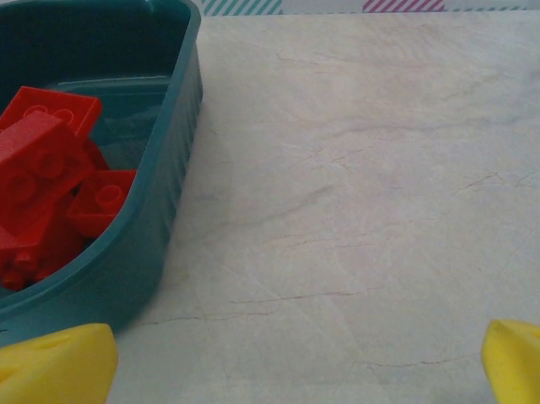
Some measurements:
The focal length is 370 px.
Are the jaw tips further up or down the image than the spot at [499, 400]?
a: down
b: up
b
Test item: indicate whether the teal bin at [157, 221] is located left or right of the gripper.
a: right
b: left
b
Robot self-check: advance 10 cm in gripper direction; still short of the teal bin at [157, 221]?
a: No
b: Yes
a
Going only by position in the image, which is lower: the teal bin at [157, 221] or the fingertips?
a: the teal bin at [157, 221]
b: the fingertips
b
